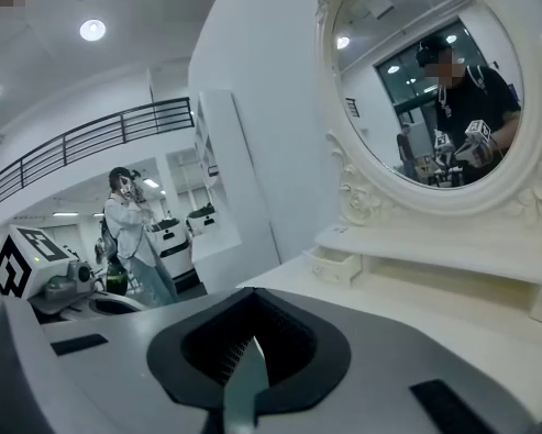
quick check: the point at (174, 210) or the drawer at (336, 266) closer to cam?
Answer: drawer at (336, 266)
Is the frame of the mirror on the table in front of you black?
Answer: No, the mirror's frame is white.
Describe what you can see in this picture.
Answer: A gripper is in front of a cream dressing table with an ornate oval mirror reflecting a person in dark clothes, while another person in a light top stands off to the left in a bright indoor space with a railing above.
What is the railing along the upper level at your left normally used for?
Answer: It keeps people from falling off the edge of the upper level.
Between the point at (179, 68) and the point at (320, 224), which is at greater depth?
Answer: point at (179, 68)
